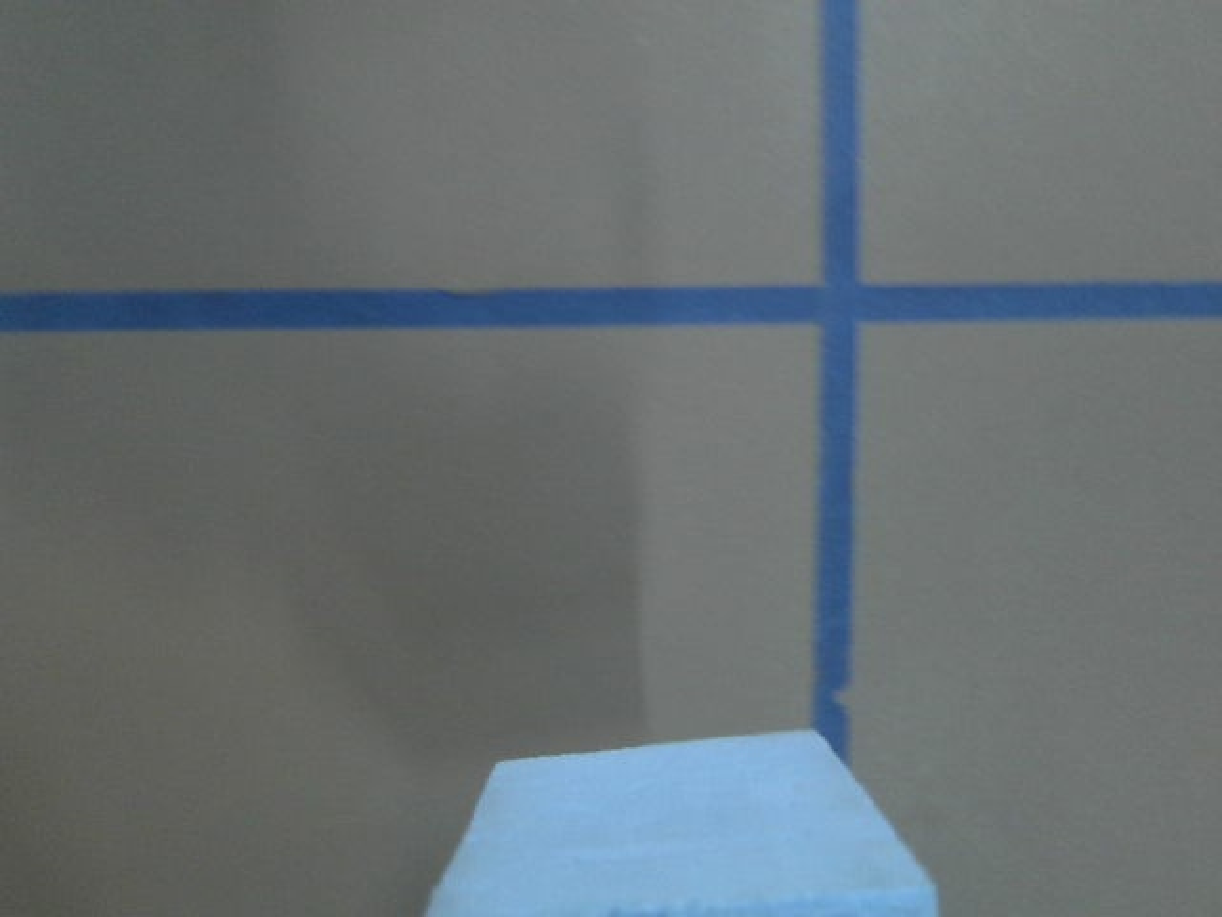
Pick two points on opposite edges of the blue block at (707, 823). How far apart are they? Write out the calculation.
True span ≈ 6.9 cm
Endpoints: (472, 823), (884, 823)
Apparent span = 884 - 472 = 412 px
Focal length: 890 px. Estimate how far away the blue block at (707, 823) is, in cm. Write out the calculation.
Depth = focal length · true span / apparent span = 890 · 6.9 / 412 = 14.9 cm
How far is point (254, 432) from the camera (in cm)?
22.4
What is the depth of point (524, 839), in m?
0.146
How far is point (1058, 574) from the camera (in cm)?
23.0
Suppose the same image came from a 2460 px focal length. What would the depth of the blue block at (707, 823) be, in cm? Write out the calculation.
Depth = focal length · true span / apparent span = 2460 · 6.9 / 412 = 41.2 cm
